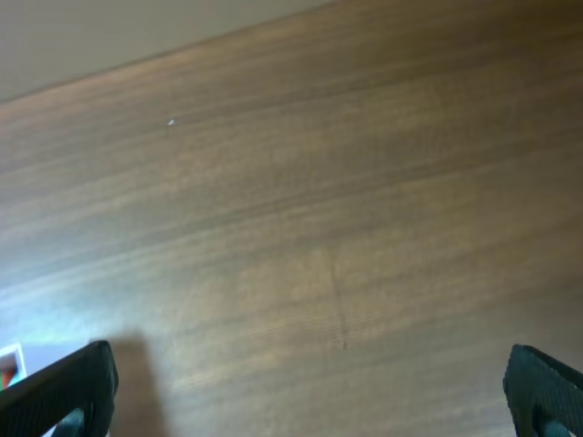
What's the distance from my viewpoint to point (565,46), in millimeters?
About 441 mm.

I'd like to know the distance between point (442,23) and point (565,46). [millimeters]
About 145 mm.

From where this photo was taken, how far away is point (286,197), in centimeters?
About 42.8 cm.

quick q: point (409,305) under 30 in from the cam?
Yep.

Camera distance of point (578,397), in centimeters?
About 6.7 cm.

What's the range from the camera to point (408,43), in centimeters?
About 46.4 cm.

